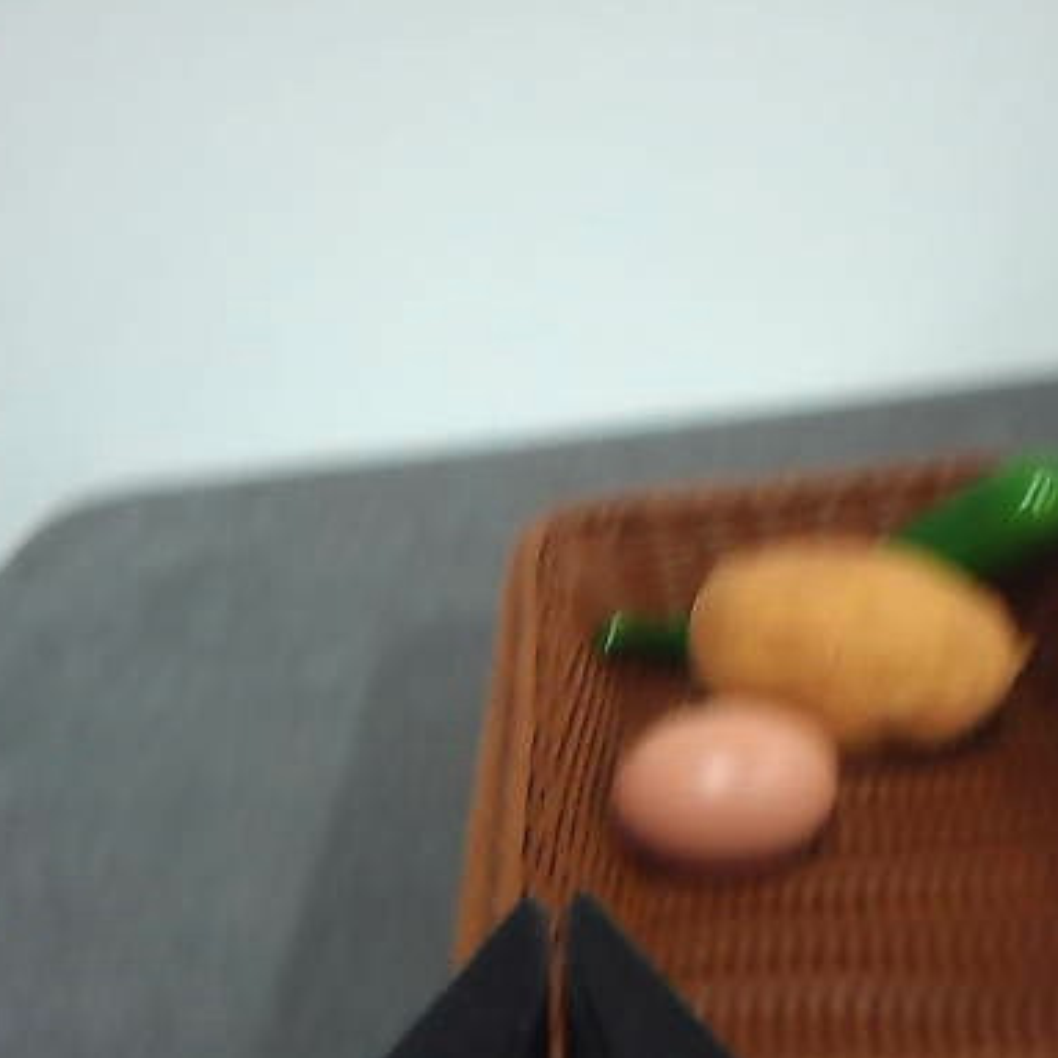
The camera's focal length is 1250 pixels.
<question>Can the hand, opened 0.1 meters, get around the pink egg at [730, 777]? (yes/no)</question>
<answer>Yes</answer>
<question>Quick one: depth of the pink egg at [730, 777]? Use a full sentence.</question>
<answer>Seen from the camera, the pink egg at [730, 777] lies at a depth of 0.318 meters.</answer>
